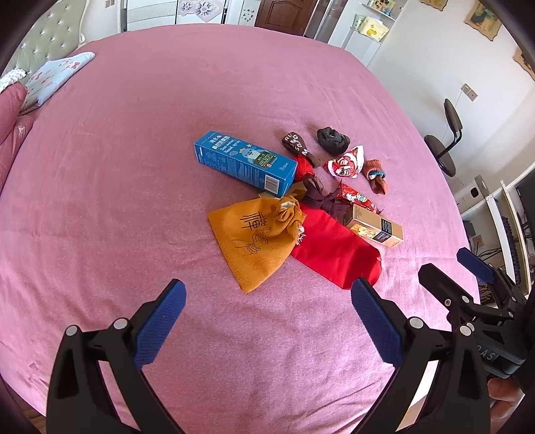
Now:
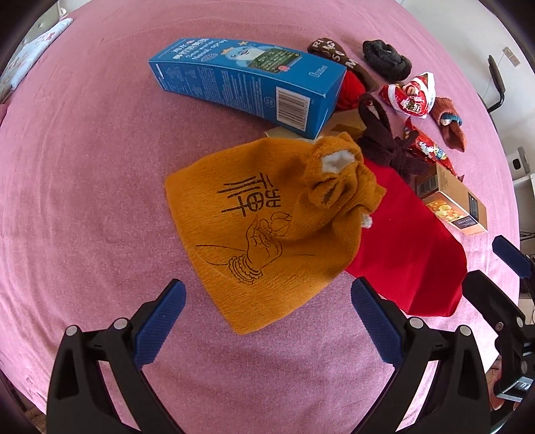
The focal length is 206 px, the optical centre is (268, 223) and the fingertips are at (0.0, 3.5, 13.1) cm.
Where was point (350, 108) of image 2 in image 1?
[302, 180]
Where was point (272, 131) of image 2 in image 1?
[262, 193]
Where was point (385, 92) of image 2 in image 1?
[326, 166]
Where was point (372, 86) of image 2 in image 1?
[316, 164]
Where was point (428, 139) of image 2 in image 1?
[353, 190]
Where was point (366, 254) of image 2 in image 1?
[310, 251]
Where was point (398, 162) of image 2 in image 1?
[326, 206]
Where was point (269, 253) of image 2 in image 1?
[262, 243]
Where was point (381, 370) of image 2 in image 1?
[334, 328]
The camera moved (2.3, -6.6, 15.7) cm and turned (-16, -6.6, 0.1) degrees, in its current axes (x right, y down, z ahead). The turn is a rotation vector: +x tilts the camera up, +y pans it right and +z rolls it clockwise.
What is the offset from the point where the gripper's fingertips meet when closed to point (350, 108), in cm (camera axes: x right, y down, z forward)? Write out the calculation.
Same point in image 1: (302, 180)
Lens distortion: too large to triangulate
Estimated depth ≈ 15.7 cm
Right of the camera ≈ 7.6 cm
Down from the camera ≈ -10.6 cm
From the fingertips = (right, down, depth) - fingertips = (7.6, -10.6, 15.7) - (0.0, 3.5, 13.1) = (7.6, -14.1, 2.6) cm
Would the fingertips close on that exact spot? no
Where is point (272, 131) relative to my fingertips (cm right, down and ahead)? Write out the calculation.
Same point in image 1: (262, 193)
Lens distortion: small
Corrected for the turn = (262, 193) rotated by (16, 6.6, -0.1) degrees = (286, 130)
Parallax in x = 286 - 272 = 14 px
Pixels from centre = 286 - 268 = 18 px
Depth = (focal length * move right - pixels from centre * move ahead) / parallax = (206 * 2.3 - 18 * 15.7) / 14 = (473.8 - 282.6) / 14 = 191.2 / 14 = 13.7 cm
Right of the camera ≈ 0.3 cm
Down from the camera ≈ -6.6 cm
From the fingertips = (right, down, depth) - fingertips = (0.3, -6.6, 13.7) - (0.0, 3.5, 13.1) = (0.3, -10.1, 0.6) cm
Would the fingertips close on that exact spot? no
